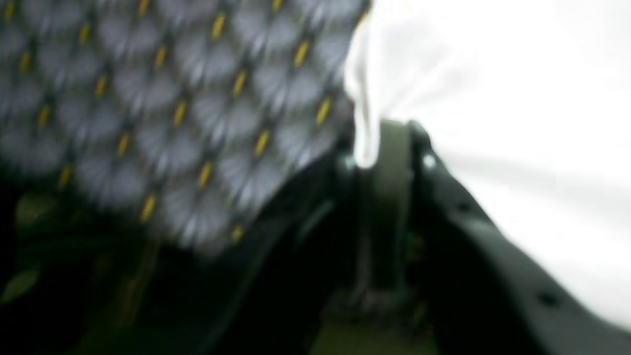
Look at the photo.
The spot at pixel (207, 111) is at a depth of 0.176 metres.
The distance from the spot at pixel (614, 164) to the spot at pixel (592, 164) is 0.008 metres.
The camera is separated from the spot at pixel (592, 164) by 0.134 metres.
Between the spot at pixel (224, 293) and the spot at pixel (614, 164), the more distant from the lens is the spot at pixel (614, 164).
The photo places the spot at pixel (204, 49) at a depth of 0.181 metres.
